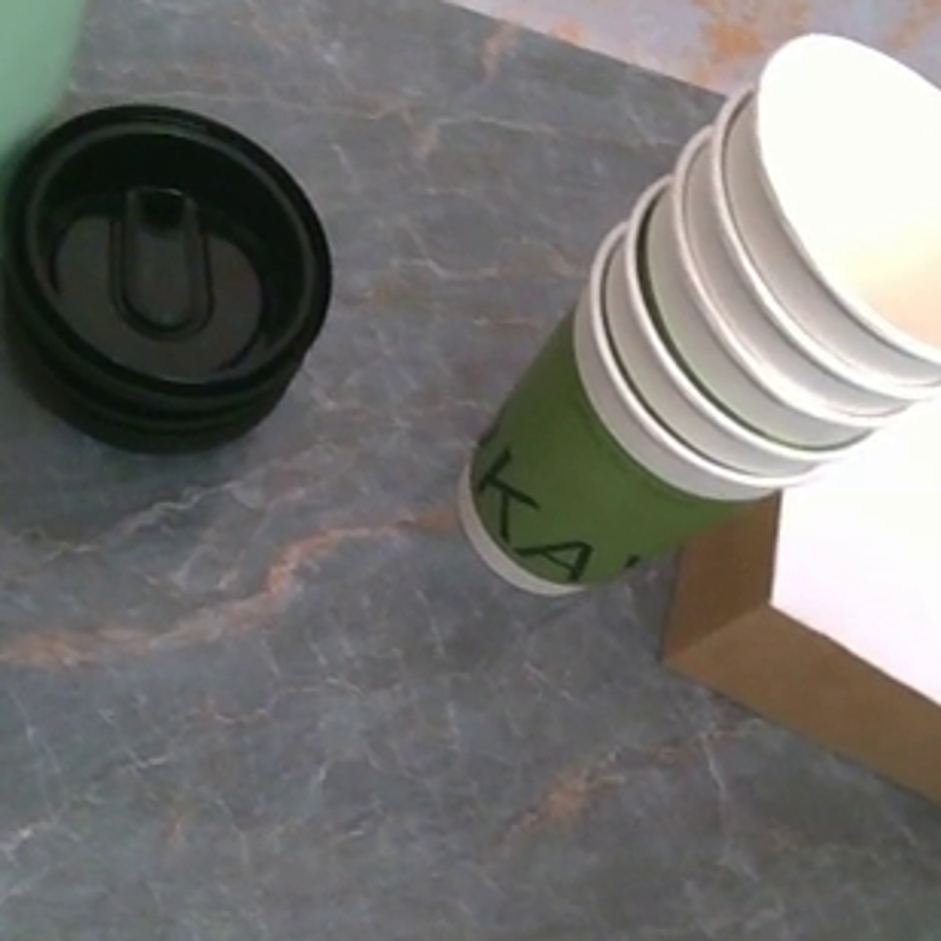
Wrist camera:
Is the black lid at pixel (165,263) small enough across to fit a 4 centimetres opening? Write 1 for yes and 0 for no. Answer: 0
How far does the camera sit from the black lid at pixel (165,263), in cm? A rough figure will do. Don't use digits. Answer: thirty-four centimetres
